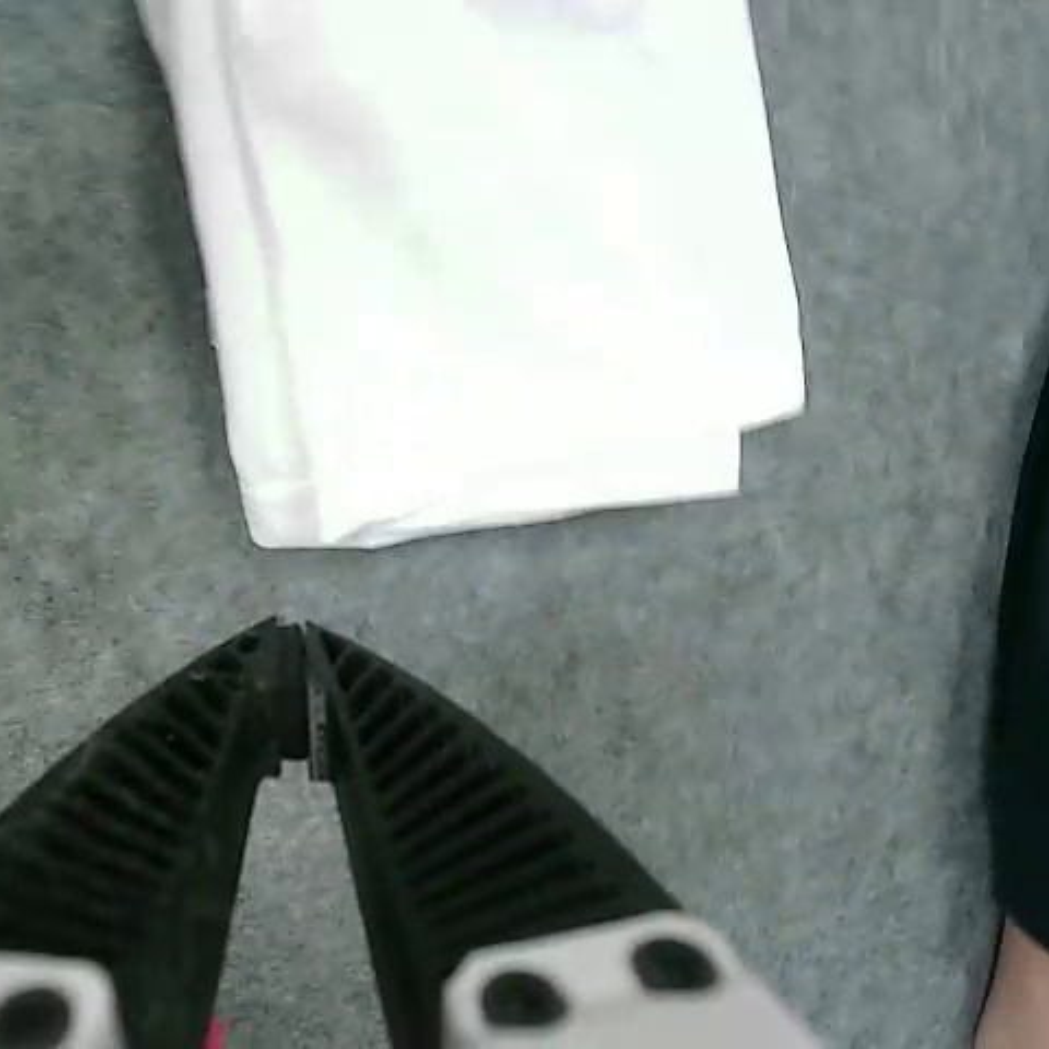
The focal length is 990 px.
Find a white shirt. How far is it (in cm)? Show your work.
Pixel: (481, 263)
Edges: (206, 282), (777, 197)
Size in the image = √((777 − 206)² + (282 − 197)²) = 577 px
Actual size ≈ 15.7 cm
Distance from the camera = focal length × actual size ÷ size in the image = 990 × 15.7 ÷ 577 = 26.9 cm
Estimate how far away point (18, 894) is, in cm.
8.5
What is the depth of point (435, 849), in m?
0.093
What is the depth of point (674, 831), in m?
0.330
